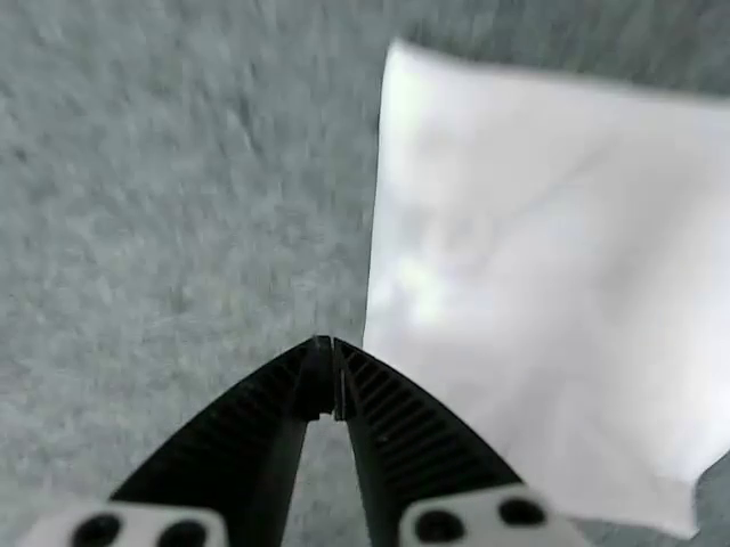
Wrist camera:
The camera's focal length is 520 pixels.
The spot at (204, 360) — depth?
Its depth is about 8.0 in.
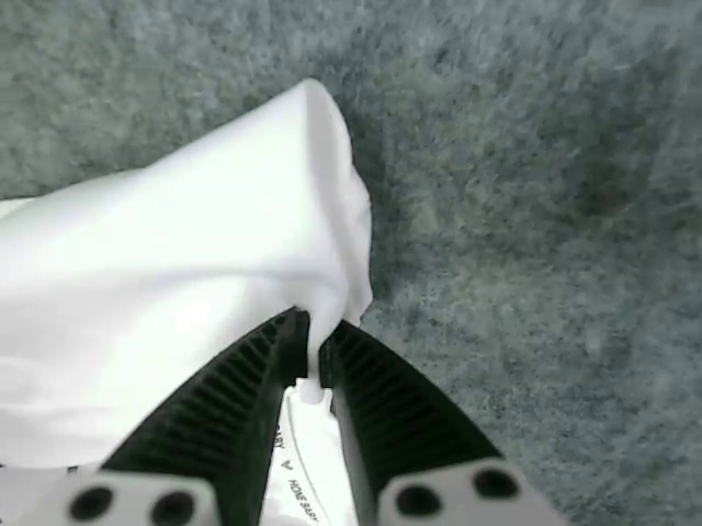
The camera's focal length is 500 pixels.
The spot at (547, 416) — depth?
Its depth is about 6.2 in.
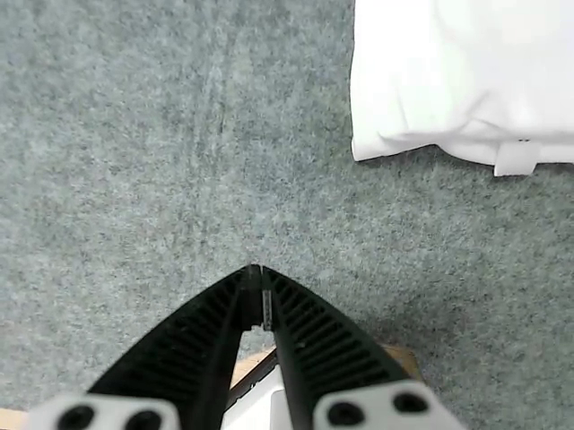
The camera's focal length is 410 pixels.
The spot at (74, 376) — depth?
Its depth is about 8.7 in.
